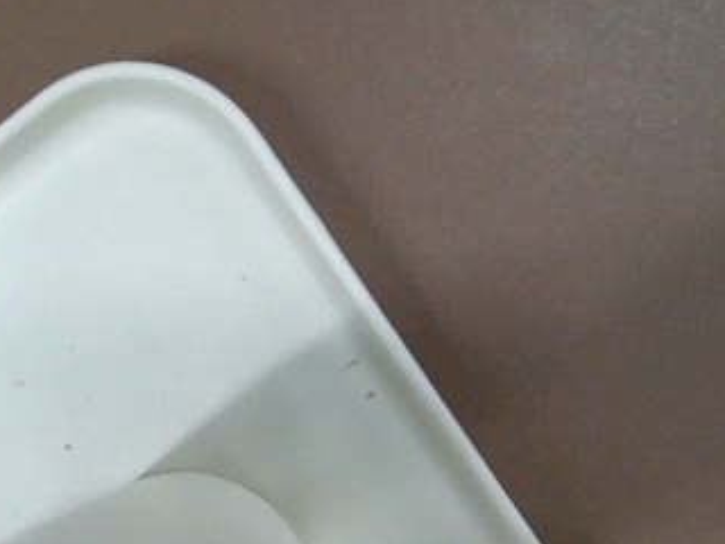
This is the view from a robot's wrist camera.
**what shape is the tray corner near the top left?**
Rounded

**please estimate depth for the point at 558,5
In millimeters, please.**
Approx. 193 millimeters

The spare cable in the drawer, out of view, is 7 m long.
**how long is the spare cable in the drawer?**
7 m

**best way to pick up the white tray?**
Grip it by the raised rim, keep it level

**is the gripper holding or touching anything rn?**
No gripper fingers are clearly visible, and nothing can be seen being held.

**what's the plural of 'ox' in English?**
Oxen

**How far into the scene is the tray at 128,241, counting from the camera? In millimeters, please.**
Approx. 196 millimeters

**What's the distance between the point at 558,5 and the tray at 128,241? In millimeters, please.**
Approx. 106 millimeters

